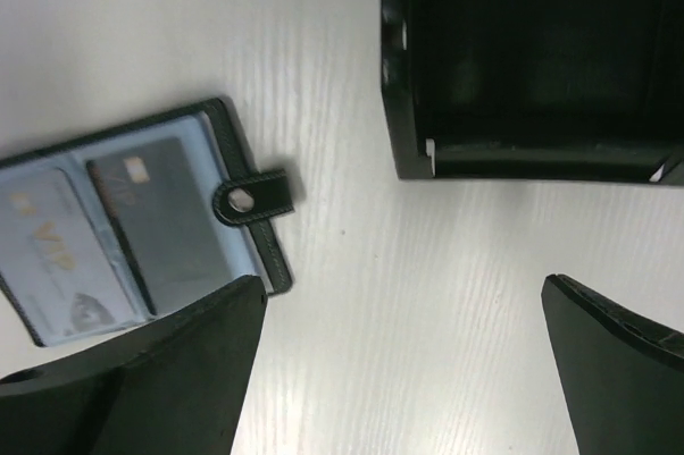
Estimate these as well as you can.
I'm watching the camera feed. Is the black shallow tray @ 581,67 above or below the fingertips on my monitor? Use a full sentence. In the image, the black shallow tray @ 581,67 is above the fingertips.
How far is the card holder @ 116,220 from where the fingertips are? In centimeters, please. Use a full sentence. Distance from the claw tips to the card holder @ 116,220 is estimated at 17.1 centimeters.
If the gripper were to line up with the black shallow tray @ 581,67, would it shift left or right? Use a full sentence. To center on the black shallow tray, the arm must translate right.
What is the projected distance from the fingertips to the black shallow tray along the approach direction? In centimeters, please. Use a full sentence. Ignoring sideways offset, the black shallow tray is ahead of the fingertips along the approach axis by 10.7 centimeters.
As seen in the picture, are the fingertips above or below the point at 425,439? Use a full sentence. The fingertips appear above the point at 425,439 in the picture.
